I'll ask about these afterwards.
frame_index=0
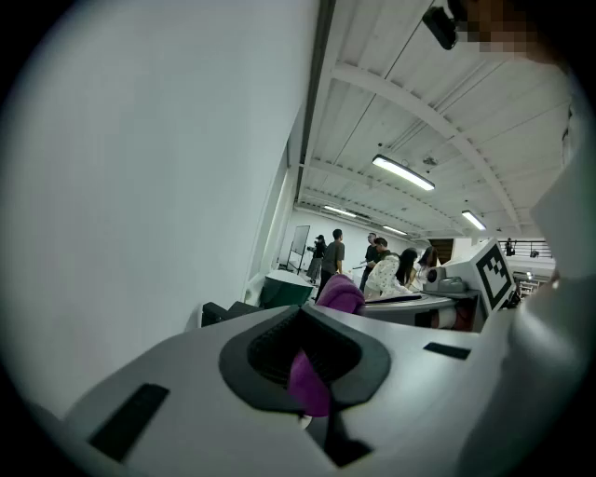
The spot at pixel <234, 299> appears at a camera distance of 0.7 m.
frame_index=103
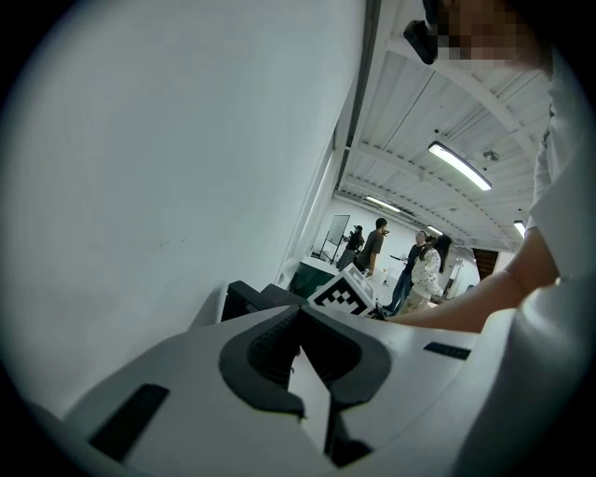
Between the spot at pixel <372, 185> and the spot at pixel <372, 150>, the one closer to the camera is the spot at pixel <372, 150>.
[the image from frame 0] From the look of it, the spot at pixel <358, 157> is 2.4 m from the camera.
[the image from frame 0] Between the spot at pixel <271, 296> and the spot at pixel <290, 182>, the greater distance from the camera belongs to the spot at pixel <290, 182>.
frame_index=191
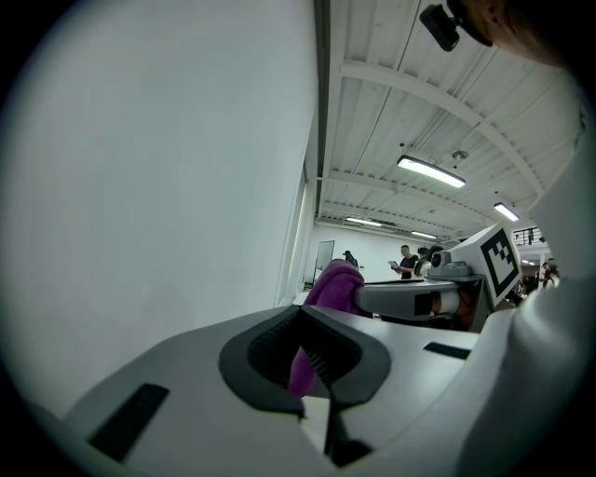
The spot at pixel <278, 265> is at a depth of 0.7 m.
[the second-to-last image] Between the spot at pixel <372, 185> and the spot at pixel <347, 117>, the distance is 2.5 m.
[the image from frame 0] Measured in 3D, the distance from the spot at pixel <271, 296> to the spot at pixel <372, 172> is 3.1 m.
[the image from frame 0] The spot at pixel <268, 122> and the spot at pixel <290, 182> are 2.2 m apart.
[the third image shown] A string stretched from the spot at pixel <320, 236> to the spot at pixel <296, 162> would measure 3.7 m.
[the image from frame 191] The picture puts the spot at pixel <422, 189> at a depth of 2.5 m.
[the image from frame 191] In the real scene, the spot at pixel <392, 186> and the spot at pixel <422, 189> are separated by 0.8 m, point to point.
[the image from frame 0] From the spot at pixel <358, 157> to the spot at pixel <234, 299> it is 3.0 m.
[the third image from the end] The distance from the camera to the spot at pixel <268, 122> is 0.6 m.
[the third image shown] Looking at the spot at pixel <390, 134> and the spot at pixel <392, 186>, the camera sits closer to the spot at pixel <390, 134>.
